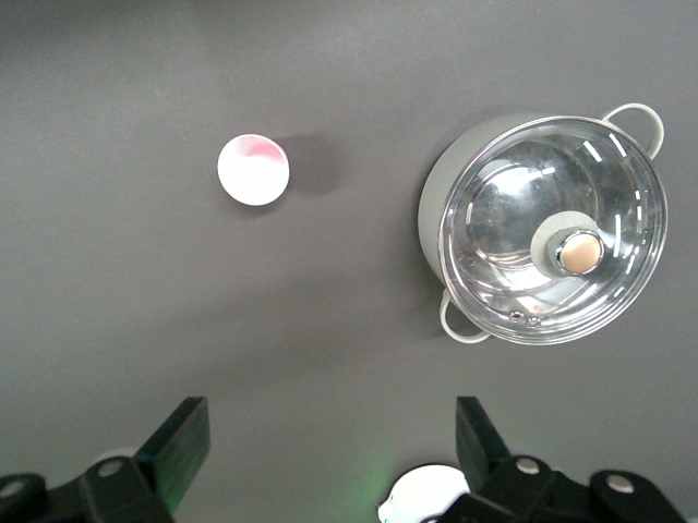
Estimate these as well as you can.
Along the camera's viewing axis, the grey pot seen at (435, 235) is 46.6 cm out.
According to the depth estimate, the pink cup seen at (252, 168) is 52.8 cm from the camera.
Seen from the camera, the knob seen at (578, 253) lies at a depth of 39.0 cm.
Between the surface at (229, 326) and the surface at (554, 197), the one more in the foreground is the surface at (554, 197).
